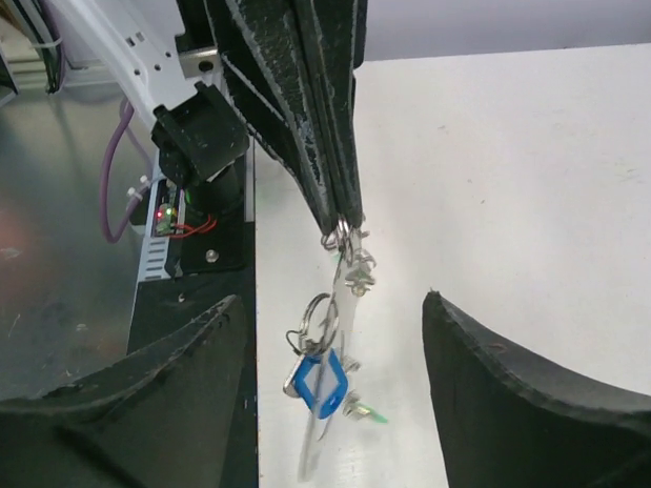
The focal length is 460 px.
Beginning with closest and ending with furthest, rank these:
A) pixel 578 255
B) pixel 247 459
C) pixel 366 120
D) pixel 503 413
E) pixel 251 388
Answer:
pixel 503 413, pixel 247 459, pixel 251 388, pixel 578 255, pixel 366 120

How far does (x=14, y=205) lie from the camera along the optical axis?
559 mm

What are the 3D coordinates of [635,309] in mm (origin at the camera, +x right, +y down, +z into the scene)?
(319, 68, 453)

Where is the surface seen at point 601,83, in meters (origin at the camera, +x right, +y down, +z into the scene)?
(0.404, -0.235, 0.653)

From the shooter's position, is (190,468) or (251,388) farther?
(251,388)

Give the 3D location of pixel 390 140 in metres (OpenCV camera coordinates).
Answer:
(0.087, -0.137, 0.602)

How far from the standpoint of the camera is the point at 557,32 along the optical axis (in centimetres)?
73.7

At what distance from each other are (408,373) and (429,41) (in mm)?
554

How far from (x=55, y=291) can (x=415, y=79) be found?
547 millimetres

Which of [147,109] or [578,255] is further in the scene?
[578,255]

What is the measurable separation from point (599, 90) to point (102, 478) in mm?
765

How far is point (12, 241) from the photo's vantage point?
1.737 ft

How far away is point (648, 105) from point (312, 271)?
535mm

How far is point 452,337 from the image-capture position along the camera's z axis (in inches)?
4.36

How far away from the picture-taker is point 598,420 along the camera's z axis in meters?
0.050

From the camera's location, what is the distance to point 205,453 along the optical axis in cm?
10.5

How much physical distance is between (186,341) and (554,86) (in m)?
0.707

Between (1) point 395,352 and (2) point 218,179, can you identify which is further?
(2) point 218,179

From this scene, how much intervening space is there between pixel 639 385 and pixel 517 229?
7.67 inches

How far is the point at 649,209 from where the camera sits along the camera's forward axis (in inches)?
20.62

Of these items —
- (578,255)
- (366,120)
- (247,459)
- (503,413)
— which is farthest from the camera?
(366,120)

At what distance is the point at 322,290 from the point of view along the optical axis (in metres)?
0.479

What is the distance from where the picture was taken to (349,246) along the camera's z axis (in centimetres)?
17.7
